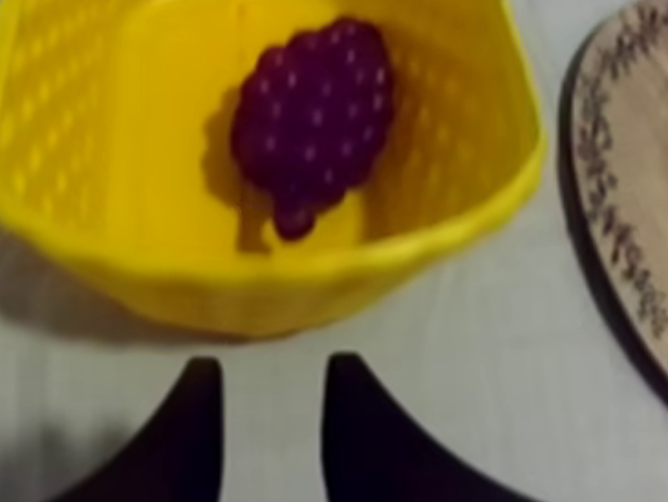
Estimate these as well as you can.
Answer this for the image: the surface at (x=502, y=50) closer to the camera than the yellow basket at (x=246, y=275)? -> no
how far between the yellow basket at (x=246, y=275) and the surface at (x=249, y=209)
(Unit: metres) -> Around 0.135 metres, point to point.
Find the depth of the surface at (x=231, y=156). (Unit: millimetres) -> Somewhere near 336 millimetres.
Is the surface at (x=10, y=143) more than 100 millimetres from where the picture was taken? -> yes
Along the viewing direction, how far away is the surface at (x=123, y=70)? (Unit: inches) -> The camera is 13.5 inches from the surface at (x=123, y=70).
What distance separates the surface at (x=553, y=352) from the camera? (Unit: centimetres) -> The camera is 32.8 centimetres from the surface at (x=553, y=352).
